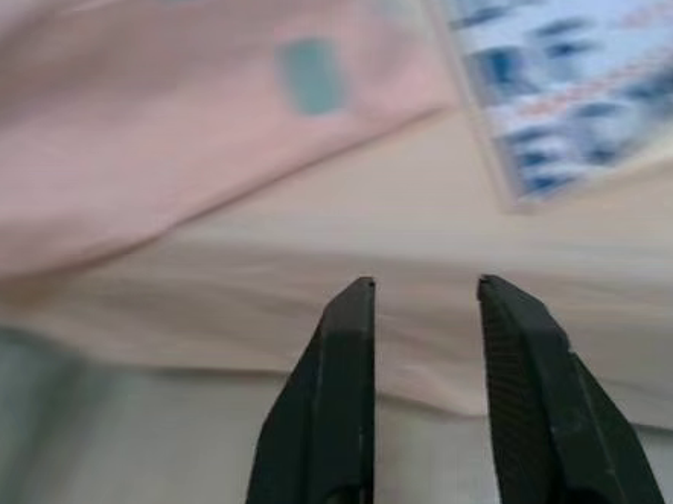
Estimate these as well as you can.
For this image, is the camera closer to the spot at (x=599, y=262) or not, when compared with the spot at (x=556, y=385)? No.
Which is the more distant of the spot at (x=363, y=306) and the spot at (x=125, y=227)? The spot at (x=125, y=227).
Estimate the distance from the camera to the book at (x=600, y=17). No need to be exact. 342 millimeters.
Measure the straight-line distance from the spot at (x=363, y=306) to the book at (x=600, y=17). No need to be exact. 323 millimeters.
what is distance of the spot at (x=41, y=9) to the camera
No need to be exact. 328 millimeters.
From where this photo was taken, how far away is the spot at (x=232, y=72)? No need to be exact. 374 millimeters.
